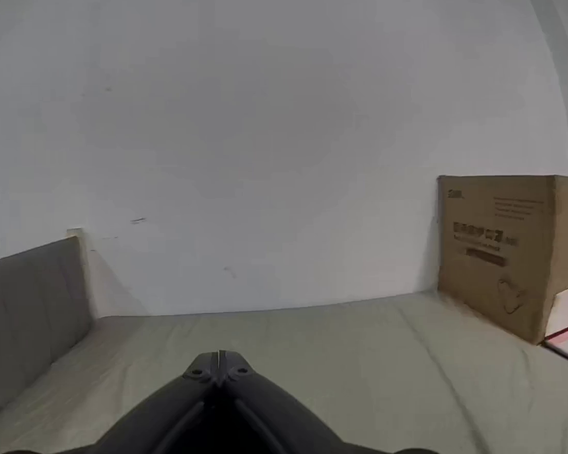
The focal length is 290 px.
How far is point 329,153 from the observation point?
1.11 meters

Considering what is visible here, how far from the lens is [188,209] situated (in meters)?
1.04

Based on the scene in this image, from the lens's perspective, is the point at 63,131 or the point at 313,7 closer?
the point at 63,131

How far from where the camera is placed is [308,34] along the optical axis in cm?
103.7

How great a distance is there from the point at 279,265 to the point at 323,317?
10.34 inches

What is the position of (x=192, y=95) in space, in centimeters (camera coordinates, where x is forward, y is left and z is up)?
(99.2, 32.3, 50.1)

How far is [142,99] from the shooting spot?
37.68 inches

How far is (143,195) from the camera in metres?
1.00

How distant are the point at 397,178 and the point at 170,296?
41.06 inches

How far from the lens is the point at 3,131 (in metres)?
0.83

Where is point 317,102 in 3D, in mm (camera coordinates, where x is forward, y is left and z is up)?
(1079, -147, 480)

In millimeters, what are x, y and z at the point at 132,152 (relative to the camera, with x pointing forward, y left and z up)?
(977, 560, 288)

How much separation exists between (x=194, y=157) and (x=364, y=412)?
95.6cm

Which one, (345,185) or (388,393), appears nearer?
(388,393)

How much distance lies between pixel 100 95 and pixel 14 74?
518 millimetres

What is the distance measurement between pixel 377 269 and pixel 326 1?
1.16 m

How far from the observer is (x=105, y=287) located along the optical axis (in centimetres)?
101.6

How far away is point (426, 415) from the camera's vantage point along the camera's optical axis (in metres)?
0.50

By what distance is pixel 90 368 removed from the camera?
637 mm

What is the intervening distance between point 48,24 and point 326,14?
1244 millimetres

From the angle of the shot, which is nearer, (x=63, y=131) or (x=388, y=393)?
(x=388, y=393)
